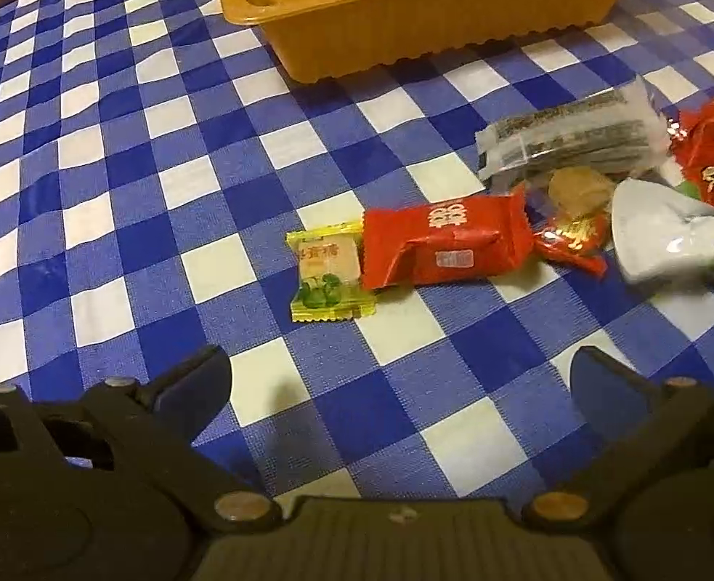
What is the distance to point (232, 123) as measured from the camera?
10.73 inches

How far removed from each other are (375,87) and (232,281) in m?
0.14

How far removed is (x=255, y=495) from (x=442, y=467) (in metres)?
0.12

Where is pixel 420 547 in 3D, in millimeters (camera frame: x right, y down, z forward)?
(7, 30, 58)

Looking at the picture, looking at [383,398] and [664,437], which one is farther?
[383,398]

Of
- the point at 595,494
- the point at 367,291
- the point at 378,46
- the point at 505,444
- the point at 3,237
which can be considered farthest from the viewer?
the point at 378,46

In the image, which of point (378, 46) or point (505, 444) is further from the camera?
point (378, 46)

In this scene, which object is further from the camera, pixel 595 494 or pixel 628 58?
pixel 628 58

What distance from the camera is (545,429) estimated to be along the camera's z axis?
178 mm

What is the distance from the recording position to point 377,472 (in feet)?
0.57

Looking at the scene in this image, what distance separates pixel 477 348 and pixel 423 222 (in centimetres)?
5.1

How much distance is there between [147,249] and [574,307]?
184mm

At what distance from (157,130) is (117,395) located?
0.724 ft

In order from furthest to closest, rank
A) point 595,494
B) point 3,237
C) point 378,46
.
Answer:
point 378,46
point 3,237
point 595,494

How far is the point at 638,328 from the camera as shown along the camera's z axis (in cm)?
19.4

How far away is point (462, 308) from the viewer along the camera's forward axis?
8.15 inches

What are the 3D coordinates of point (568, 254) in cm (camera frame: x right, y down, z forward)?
(8.3, -1.3, 20.3)

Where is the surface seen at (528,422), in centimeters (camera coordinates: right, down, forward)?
(5.9, 4.8, 18.0)

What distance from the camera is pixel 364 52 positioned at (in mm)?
274

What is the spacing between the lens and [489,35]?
0.29 m

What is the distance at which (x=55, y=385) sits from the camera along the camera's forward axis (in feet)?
0.64

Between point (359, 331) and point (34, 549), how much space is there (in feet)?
0.52

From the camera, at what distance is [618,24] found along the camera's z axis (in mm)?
305
